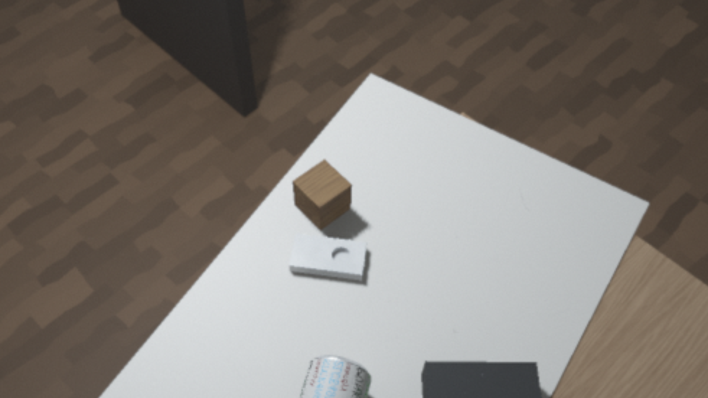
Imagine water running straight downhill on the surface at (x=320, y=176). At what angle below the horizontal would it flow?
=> Approximately 0°
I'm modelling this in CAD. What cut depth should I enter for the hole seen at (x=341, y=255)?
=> Approximately 5 millimeters
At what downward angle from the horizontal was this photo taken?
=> Approximately 55°
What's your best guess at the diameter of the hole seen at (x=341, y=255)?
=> Approximately 18 millimeters
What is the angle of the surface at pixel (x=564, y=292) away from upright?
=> Approximately 90°
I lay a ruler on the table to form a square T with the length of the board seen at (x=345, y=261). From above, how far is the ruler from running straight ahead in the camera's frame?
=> Approximately 8°
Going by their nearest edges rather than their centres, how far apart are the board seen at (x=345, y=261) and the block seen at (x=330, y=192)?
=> Approximately 12 millimeters
